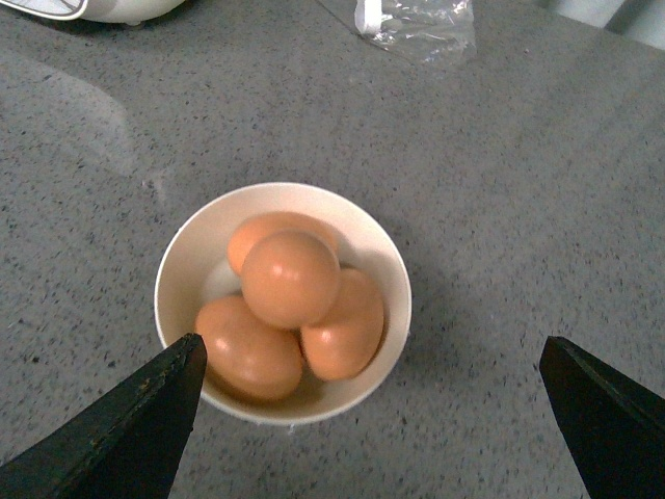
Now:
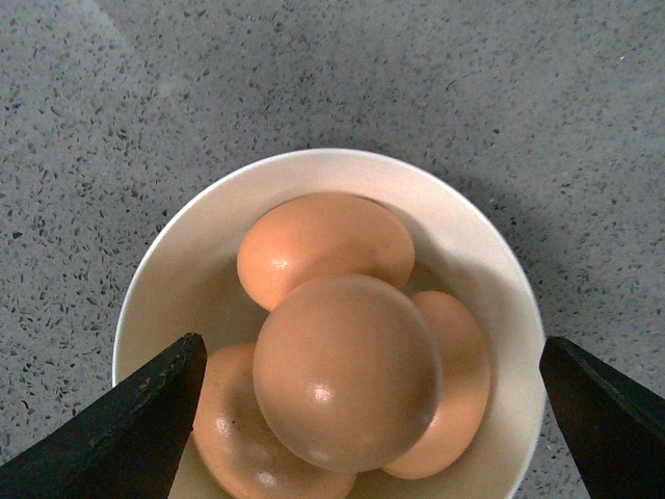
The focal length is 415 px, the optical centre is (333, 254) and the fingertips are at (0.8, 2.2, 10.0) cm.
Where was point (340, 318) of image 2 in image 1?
[286, 242]
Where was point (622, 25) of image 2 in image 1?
[472, 131]
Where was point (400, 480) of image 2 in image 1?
[329, 382]
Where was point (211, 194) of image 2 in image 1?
[211, 208]
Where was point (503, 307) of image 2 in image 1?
[389, 276]
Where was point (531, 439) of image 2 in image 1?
[403, 337]
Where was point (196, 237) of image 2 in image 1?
[200, 236]
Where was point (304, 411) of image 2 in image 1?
[268, 280]
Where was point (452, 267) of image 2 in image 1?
[362, 259]
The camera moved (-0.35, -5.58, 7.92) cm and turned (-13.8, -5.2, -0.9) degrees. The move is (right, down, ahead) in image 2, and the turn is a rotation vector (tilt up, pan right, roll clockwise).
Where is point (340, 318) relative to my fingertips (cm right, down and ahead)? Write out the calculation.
Match in image 1: (286, 242)
Lens distortion: small
With the camera's turn undone = (286, 242) rotated by (13.8, 5.2, 0.9) degrees = (324, 139)
Disparity in y = 139 − 318 = -179 px
Pixels from centre = 139 − 254 = -115 px
Depth = (focal length × move down − pixels from centre × move ahead) / disparity = (415 × (-5.58) − (-115) × 7.92) / (-179) = (-2315.7 − (-910.8)) / (-179) = -1404.9 / (-179) = 7.8 cm
Right of the camera = (x − centre x) × depth / focal length = (340 − 333) × 7.8 / 415 = 0.1 cm
Down from the camera = (y − centre y) × depth / focal length = (318 − 254) × 7.8 / 415 = 1.2 cm
Offset = (right, down, depth) − fingertips = (0.1, 1.2, 7.8) − (0.8, 2.2, 10.0) = (-0.7, -1.0, -2.2) cm
Would the fingertips close on that exact spot? no
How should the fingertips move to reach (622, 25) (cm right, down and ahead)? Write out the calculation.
Match in image 1: (472, 131)
Lens distortion: small
With the camera's turn undone = (472, 131) rotated by (13.8, 5.2, 0.9) degrees = (537, 7)
Disparity in x = 537 − 622 = -85 px
Pixels from centre = 537 − 333 = 204 px
Depth = (focal length × move right − pixels from centre × move ahead) / disparity = (415 × (-0.35) − 204 × 7.92) / (-85) = (-145.25 − 1615.68) / (-85) = -1760.93 / (-85) = 20.7 cm
Right of the camera ≈ 14.6 cm
Down from the camera ≈ -11.6 cm
Offset = (right, down, depth) − fingertips = (14.6, -11.6, 20.7) − (0.8, 2.2, 10.0) = (13.8, -13.8, 10.7) cm
Would the fingertips close on that exact spot? no
